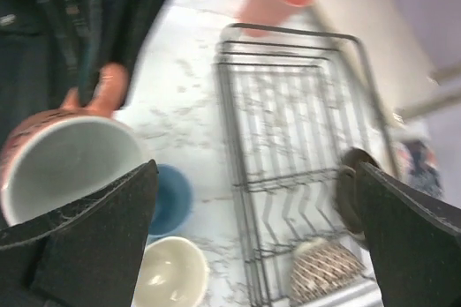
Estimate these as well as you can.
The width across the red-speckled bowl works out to 9.2cm.
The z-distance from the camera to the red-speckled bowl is 43.3cm.
